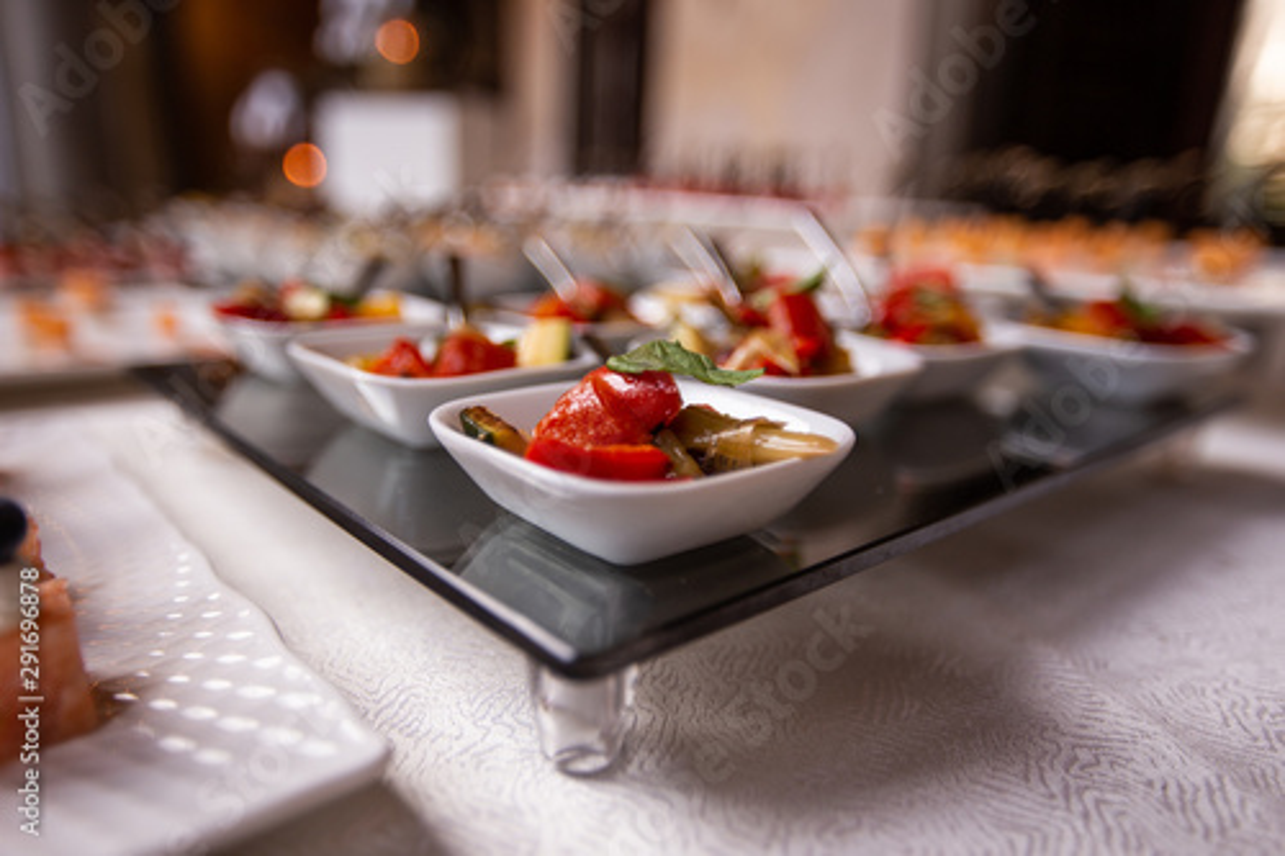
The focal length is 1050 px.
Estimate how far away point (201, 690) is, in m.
0.258
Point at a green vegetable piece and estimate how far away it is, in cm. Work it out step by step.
Location: (677, 363)
Endpoints: (610, 358), (759, 374)
Size in the image = sqrt((759 - 610)^2 + (374 - 358)^2) = 150 px
True size ≈ 4.0 cm
Distance from the camera = focal length * true size / size in the image = 1050 * 4.0 / 150 = 28.0 cm
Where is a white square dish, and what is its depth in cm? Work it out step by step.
Location: (630, 499)
Endpoints: (445, 448), (815, 484)
Size in the image = sqrt((815 - 445)^2 + (484 - 448)^2) = 372 px
True size ≈ 9.2 cm
Distance from the camera = focal length * true size / size in the image = 1050 * 9.2 / 372 = 26.0 cm
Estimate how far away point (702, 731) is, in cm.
28.3
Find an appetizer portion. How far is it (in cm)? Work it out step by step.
Location: (646, 425)
Endpoints: (461, 422), (836, 445)
Size in the image = sqrt((836 - 461)^2 + (445 - 422)^2) = 376 px
True size ≈ 10.1 cm
Distance from the camera = focal length * true size / size in the image = 1050 * 10.1 / 376 = 28.2 cm
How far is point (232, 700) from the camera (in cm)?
25.4
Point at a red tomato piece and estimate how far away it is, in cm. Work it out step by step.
Location: (612, 410)
Endpoints: (535, 428), (679, 394)
Size in the image = sqrt((679 - 535)^2 + (428 - 394)^2) = 148 px
True size ≈ 4.0 cm
Distance from the camera = focal length * true size / size in the image = 1050 * 4.0 / 148 = 28.4 cm
